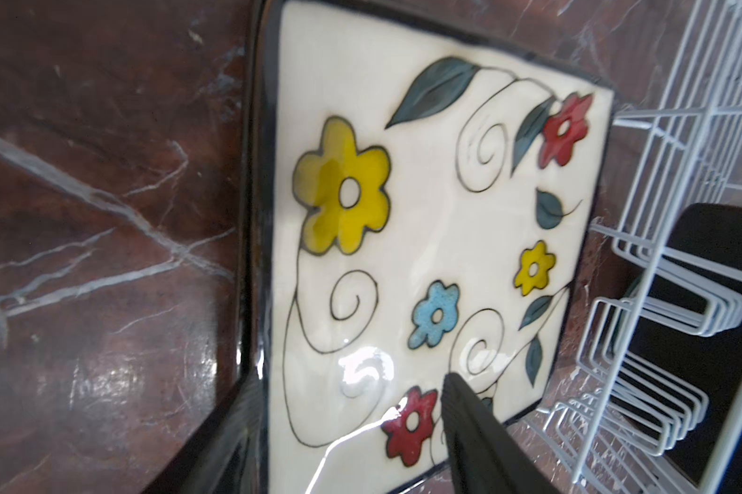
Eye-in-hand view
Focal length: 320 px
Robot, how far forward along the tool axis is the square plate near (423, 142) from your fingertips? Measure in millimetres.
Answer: Around 75 millimetres to go.
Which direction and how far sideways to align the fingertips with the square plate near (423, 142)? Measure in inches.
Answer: I'd say 1.3 inches right.
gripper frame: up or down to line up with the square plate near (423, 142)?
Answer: The gripper should go up.
